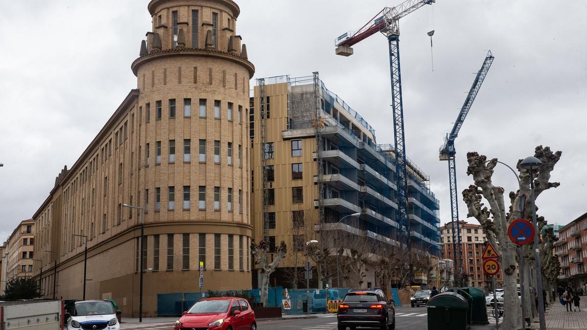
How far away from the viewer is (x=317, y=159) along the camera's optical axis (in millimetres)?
74500

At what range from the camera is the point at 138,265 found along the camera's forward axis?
50.2 meters

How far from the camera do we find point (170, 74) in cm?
5031

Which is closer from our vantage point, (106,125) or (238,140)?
(238,140)

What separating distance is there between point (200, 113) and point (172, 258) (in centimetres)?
1161

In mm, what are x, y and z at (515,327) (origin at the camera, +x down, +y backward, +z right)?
(5699, -21906, 7778)

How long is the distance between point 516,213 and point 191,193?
28594mm

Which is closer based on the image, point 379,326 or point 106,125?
point 379,326

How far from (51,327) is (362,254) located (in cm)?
5212

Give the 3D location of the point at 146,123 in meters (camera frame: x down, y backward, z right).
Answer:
(-3.41, -51.28, -12.00)

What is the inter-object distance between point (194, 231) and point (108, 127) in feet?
71.3

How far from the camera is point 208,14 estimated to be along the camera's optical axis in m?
52.6

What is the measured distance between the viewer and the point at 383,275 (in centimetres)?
7625

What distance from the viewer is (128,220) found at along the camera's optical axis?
5384cm

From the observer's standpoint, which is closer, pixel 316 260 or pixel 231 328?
pixel 231 328

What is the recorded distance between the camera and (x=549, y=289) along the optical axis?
7150 cm

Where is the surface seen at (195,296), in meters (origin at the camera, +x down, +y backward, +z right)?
(9.42, -44.84, -6.99)

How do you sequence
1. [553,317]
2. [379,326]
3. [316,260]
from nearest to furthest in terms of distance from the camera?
[379,326], [553,317], [316,260]

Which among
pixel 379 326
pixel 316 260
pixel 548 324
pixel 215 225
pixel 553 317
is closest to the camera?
pixel 379 326

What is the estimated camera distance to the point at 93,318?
20.7m

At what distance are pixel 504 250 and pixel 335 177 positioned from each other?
50590 mm

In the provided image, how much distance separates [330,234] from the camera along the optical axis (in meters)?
64.9

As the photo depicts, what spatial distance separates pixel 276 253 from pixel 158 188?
23.6 meters
